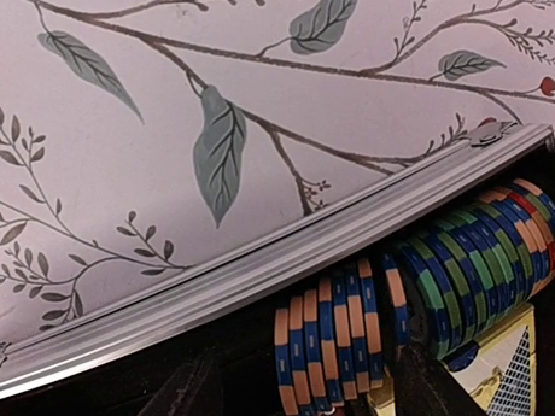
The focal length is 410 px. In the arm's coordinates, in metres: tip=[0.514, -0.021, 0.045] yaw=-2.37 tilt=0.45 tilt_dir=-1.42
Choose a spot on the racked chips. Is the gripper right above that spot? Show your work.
Racked chips: pixel (337, 333)
Going straight down, the gripper lands at: (307, 364)
Gap right in the image ≈ 0.006 m
Gap up in the image ≈ 0.010 m
Image right, in the arm's axes = (cos(yaw), sin(yaw)) = (cos(-2.37), sin(-2.37)) = (-0.717, -0.697)
Image up, in the arm's axes = (-sin(yaw), cos(yaw)) = (0.697, -0.717)
Move = gap right × image right + gap up × image up = 0.006 × (-0.717, -0.697) + 0.010 × (0.697, -0.717) = (0.003, -0.011) m
New position = tip + move = (0.514, -0.021) + (0.003, -0.011) = (0.517, -0.032) m
Length of the move = √(0.003² + (-0.011)²) = 0.011 m
Lined up (within 0.02 m)? 0.011 < 0.02, so yes
